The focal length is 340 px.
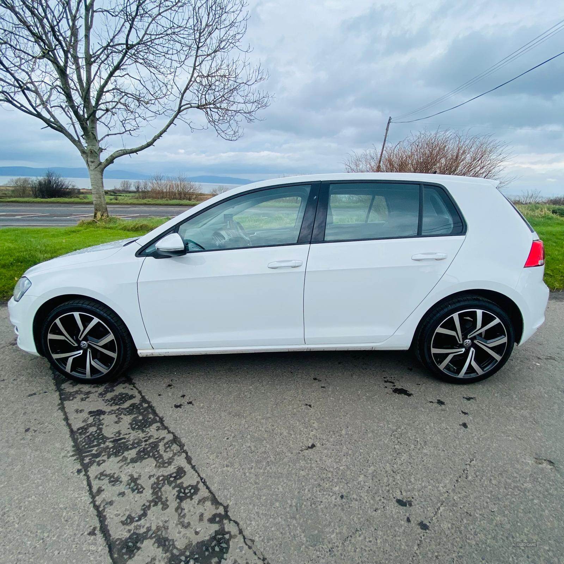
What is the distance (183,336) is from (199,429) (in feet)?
2.49

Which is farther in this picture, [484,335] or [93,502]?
[484,335]

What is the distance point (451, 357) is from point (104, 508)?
2.60m

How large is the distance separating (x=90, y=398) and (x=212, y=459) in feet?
4.17

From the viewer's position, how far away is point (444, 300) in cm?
275

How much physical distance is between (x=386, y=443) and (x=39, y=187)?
38.9 metres

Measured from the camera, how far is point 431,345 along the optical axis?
279 centimetres

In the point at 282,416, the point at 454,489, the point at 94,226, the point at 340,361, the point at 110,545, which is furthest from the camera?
the point at 94,226

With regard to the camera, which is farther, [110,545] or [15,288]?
[15,288]

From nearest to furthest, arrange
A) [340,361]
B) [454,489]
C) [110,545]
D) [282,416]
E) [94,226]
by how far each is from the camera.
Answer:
[110,545] < [454,489] < [282,416] < [340,361] < [94,226]

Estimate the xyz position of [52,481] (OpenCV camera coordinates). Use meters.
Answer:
(-1.30, 1.13, 1.93)

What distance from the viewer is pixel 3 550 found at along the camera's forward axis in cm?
155

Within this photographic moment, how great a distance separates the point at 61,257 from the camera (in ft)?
10.0

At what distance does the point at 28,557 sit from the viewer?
1521 mm

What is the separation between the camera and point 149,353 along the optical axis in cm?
283

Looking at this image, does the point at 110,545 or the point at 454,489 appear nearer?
the point at 110,545

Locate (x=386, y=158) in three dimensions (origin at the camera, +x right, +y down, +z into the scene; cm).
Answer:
(443, -520, 1431)

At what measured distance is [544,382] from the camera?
2.89 meters

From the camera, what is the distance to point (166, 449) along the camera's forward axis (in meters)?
2.16

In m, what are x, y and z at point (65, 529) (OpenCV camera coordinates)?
(-1.05, 1.20, 1.65)

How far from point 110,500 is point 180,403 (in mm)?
871

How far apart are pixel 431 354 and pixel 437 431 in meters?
0.68
